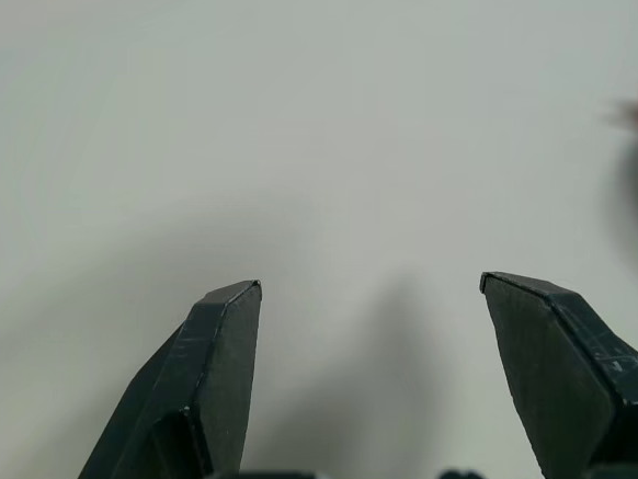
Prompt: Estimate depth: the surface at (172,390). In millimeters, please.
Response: 62 millimeters.

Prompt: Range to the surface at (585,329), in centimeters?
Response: I'd say 6.8 centimeters.

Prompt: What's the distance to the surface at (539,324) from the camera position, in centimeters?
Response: That's 7.7 centimeters.

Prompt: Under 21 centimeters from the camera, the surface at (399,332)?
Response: Yes

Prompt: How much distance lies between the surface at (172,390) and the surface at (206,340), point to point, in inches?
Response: Looks like 0.4 inches.

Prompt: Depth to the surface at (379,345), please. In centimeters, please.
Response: It's roughly 13.1 centimeters from the lens.

